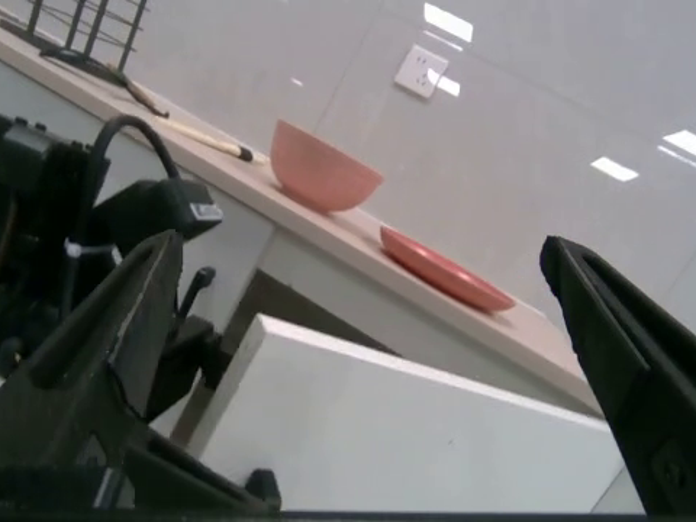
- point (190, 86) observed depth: 109.2 centimetres.
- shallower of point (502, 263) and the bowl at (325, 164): The bowl at (325, 164).
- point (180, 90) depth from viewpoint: 109.7 centimetres.
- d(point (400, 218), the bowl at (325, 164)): 53.4 centimetres.
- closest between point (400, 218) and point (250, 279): Point (250, 279).
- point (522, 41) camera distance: 95.8 centimetres.
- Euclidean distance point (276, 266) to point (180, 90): 81.1 centimetres.
